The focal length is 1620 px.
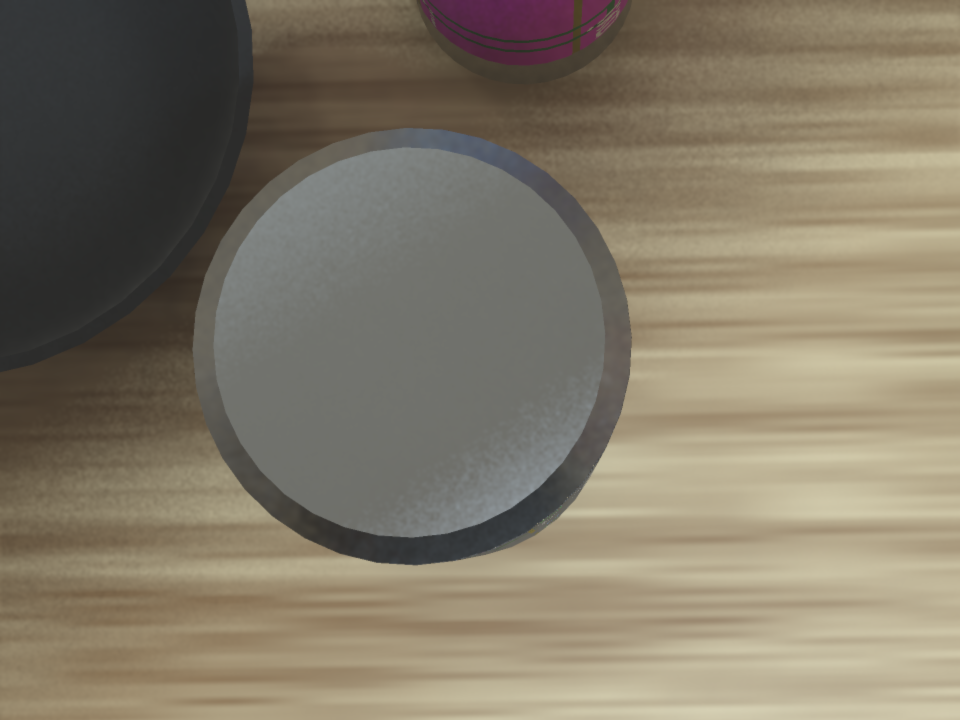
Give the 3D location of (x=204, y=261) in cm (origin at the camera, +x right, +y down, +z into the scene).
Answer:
(-6.2, -2.2, 36.7)

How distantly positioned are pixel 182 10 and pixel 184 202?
0.146 feet

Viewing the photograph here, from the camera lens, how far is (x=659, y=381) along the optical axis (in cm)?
35.9

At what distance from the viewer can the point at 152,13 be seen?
1.197 ft

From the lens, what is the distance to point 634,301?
0.36 metres

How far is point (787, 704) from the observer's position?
35.0 centimetres

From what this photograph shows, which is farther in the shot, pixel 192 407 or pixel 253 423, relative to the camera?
pixel 192 407

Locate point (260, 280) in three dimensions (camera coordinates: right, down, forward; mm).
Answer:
(-33, -12, 241)

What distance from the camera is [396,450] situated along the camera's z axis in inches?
9.35

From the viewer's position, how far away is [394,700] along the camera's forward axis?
354 millimetres

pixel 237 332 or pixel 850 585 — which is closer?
pixel 237 332

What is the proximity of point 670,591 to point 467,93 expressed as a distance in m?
0.12

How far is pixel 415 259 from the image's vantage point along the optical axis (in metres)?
0.24

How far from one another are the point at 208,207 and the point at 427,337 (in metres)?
0.11

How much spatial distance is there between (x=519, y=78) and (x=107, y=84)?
0.09m

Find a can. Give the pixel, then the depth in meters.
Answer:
(412, 347), 0.239 meters

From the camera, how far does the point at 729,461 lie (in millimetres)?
356
